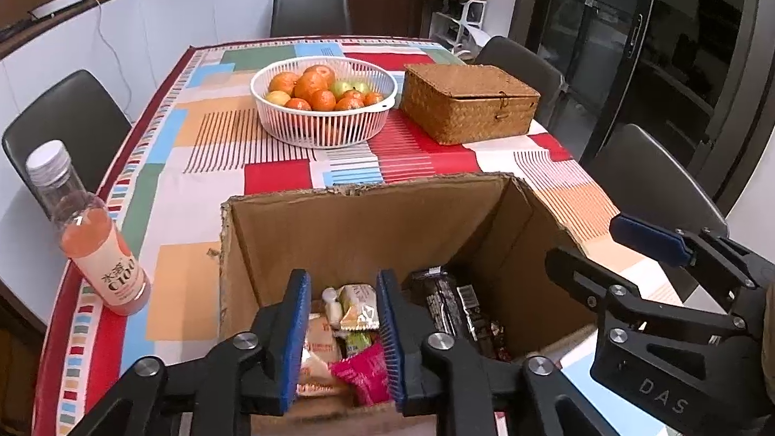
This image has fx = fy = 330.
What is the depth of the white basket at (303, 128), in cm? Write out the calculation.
True size ≈ 21.6 cm
Edge pixels: (255, 102), (394, 102)
Size in pixels = 394 − 255 = 139 px
Distance = focal length × true size / size in pixels = 330 × 21.6 / 139 = 51.3 cm
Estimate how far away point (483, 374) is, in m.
0.064
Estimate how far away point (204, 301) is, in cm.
31.1
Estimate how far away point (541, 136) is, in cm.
60.3
